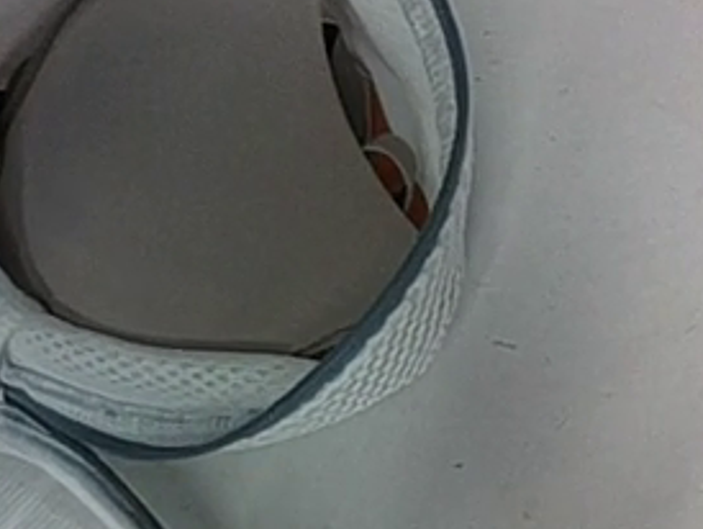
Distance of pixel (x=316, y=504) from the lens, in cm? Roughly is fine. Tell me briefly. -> Somewhere near 27 centimetres.
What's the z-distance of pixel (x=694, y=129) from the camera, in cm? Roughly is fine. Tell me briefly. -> It's 32 centimetres away.
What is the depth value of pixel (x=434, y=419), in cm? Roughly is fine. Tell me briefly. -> Close to 28 centimetres.
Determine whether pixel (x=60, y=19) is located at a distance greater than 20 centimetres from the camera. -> yes
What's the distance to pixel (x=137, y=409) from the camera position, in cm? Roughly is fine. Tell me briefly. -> About 21 centimetres from the camera.
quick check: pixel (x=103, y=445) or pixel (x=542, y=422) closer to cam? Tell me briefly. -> pixel (x=103, y=445)
